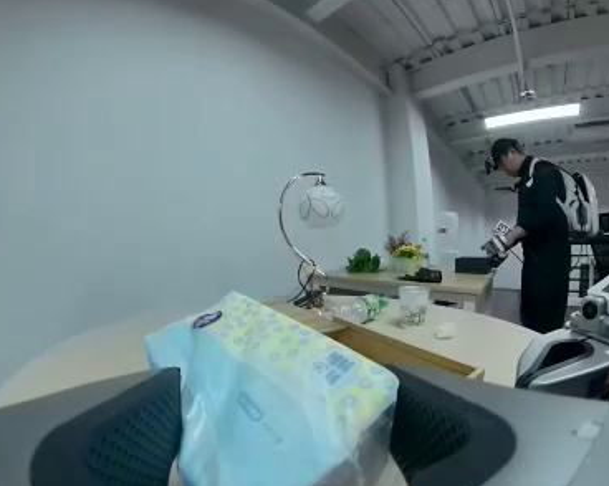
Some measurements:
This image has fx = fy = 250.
### Is point <81, 319> farther from the camera than point <161, 195>, or is it the other way around?
Point <161, 195>

### Is point <434, 134> less than 8000 millimetres away from where the picture was taken?
Yes

### Please determine whether point <350, 303> is closer to the camera than point <144, 197>.
Yes

### Distance of point <194, 440> from the lens?
65 millimetres

### Tell me the distance between the camera and point <118, 271>.
920 millimetres

